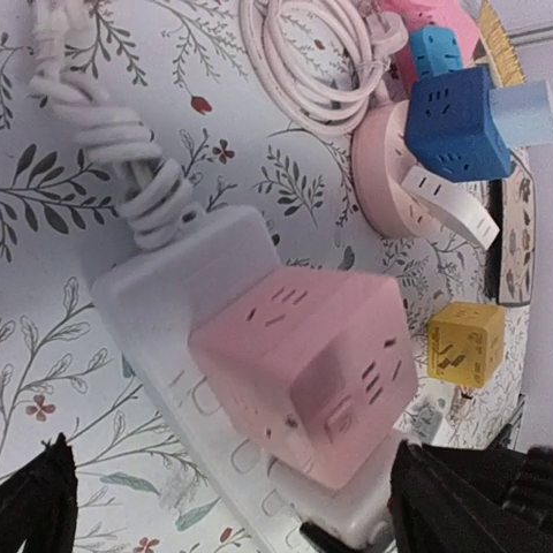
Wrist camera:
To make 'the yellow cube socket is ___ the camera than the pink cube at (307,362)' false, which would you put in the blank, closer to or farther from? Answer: closer to
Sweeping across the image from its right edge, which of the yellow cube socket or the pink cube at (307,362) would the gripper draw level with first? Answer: the yellow cube socket
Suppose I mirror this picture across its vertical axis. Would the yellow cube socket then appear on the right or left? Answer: left
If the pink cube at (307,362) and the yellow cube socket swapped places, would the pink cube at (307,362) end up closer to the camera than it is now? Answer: no
